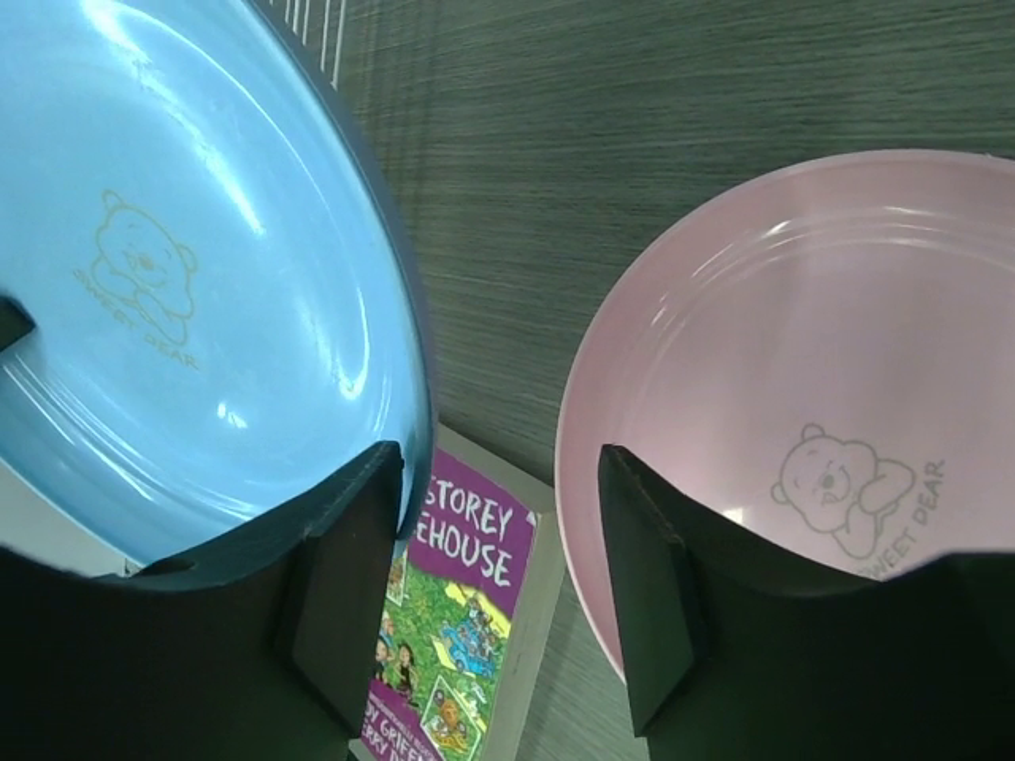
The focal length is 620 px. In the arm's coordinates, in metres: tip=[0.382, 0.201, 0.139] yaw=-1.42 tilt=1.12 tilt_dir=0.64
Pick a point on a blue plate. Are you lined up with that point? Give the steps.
Blue plate: at (206, 257)
Where the gripper would land if lowered straight down: (703, 440)
Error right in the image ≈ -0.053 m
Error up in the image ≈ 0.049 m
Image right, in the arm's axes = (cos(yaw), sin(yaw)) = (cos(-1.42), sin(-1.42)) = (0.150, -0.989)
Image up, in the arm's axes = (-sin(yaw), cos(yaw)) = (0.989, 0.150)
Move = error right × image right + error up × image up = -0.053 × (0.150, -0.989) + 0.049 × (0.989, 0.150) = (0.041, 0.060) m
New position = tip + move = (0.382, 0.201) + (0.041, 0.060) = (0.423, 0.261) m
Distance to move = √(0.041² + 0.060²) = 0.073 m
Lined up (within 0.02 m)? 0.073 ≥ 0.02, so no
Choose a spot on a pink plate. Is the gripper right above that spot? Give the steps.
Pink plate: at (801, 355)
Where the gripper would land if lowered straight down: (703, 440)
Error right in the image ≈ 0.035 m
Error up in the image ≈ 0.029 m
Image right, in the arm's axes = (cos(yaw), sin(yaw)) = (cos(-1.42), sin(-1.42)) = (0.150, -0.989)
Image up, in the arm's axes = (-sin(yaw), cos(yaw)) = (0.989, 0.150)
Move = error right × image right + error up × image up = 0.035 × (0.150, -0.989) + 0.029 × (0.989, 0.150) = (0.034, -0.030) m
New position = tip + move = (0.382, 0.201) + (0.034, -0.030) = (0.416, 0.171) m
Distance to move = √(0.034² + (-0.030)²) = 0.045 m
Lined up (within 0.02 m)? 0.045 ≥ 0.02, so no
